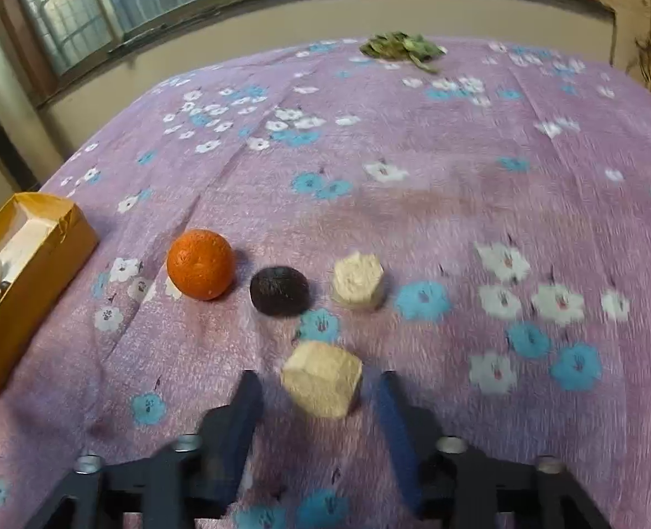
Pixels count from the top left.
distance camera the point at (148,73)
~1172 millimetres
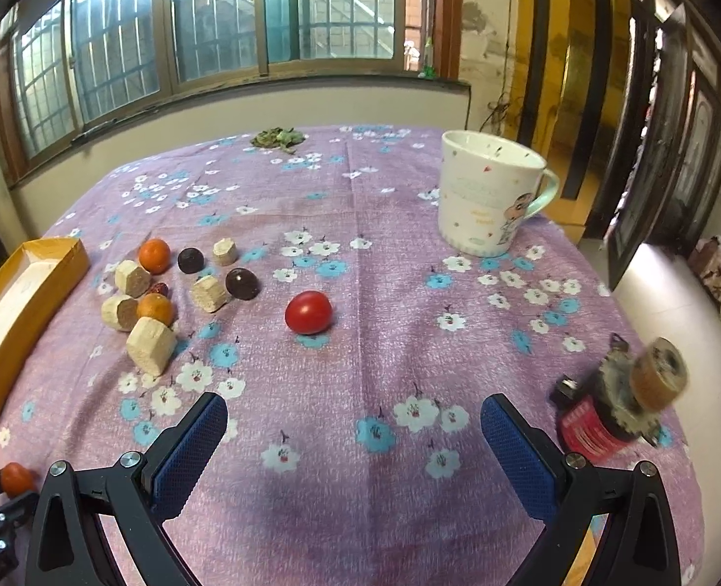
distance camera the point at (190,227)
~314 millimetres
